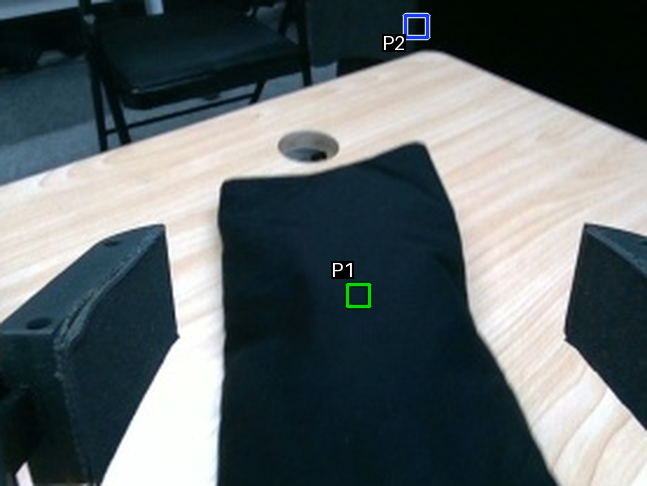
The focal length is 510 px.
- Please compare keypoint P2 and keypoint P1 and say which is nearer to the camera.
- Keypoint P1.
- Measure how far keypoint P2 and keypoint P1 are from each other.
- Roughly 1.247 m.
